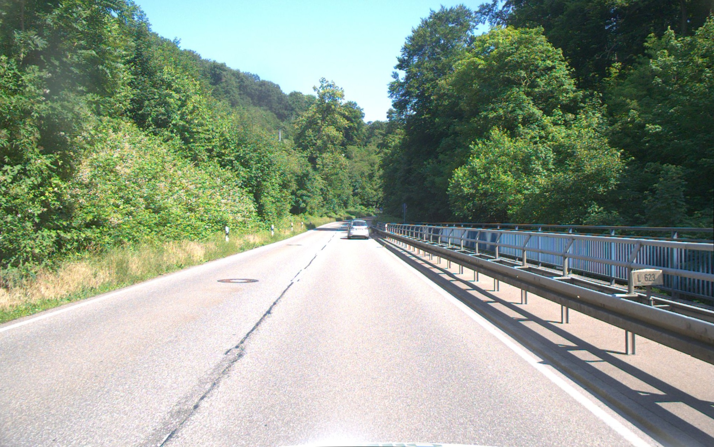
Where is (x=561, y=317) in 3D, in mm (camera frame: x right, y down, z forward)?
(3044, 1419, 9217)

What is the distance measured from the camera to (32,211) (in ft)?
39.7

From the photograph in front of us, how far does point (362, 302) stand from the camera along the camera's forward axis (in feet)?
37.5

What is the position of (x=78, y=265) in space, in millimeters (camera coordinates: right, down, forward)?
(-6444, 975, 13598)

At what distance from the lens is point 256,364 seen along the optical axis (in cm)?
657

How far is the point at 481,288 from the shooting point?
13.1 m

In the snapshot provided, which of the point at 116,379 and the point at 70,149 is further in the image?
the point at 70,149

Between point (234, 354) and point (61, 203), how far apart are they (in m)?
8.08

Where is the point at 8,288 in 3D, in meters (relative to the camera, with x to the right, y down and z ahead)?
(-6.31, 1.17, 10.70)

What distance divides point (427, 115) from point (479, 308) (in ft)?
202

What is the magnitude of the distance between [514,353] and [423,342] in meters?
1.16

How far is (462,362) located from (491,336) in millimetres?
1660

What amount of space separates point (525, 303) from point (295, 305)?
4165 millimetres

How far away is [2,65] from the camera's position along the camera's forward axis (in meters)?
10.1

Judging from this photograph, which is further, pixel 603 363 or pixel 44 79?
pixel 44 79

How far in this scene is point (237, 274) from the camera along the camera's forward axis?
17108 mm

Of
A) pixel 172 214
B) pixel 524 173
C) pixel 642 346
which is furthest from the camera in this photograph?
pixel 524 173

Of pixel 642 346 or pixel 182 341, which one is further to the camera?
pixel 182 341

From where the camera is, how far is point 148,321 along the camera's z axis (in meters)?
9.21

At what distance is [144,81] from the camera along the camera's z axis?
36.0m

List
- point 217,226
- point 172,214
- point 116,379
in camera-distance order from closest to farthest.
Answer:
1. point 116,379
2. point 172,214
3. point 217,226

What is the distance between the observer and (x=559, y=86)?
4568cm

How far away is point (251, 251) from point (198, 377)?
23.3 m
